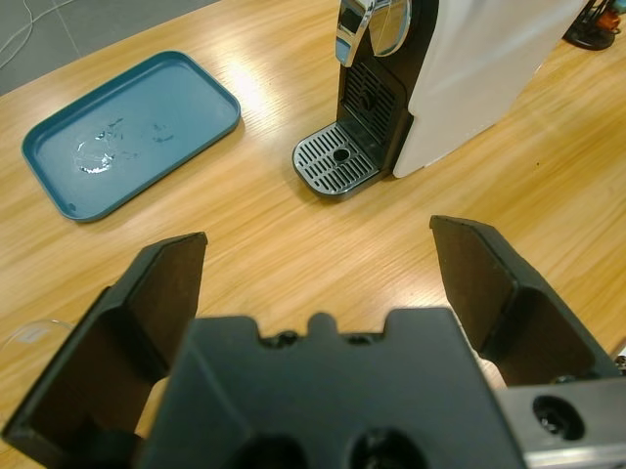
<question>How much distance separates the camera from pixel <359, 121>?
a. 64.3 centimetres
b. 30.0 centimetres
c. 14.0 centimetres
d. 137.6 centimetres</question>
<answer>b</answer>
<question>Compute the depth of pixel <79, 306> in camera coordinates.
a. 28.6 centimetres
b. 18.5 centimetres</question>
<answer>a</answer>
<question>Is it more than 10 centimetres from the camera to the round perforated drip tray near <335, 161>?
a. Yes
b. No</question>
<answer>a</answer>
